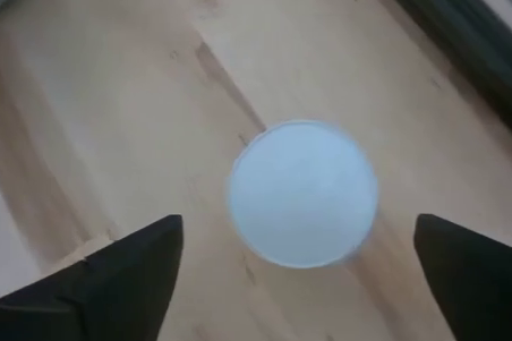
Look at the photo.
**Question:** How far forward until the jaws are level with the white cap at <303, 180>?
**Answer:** 0.011 m

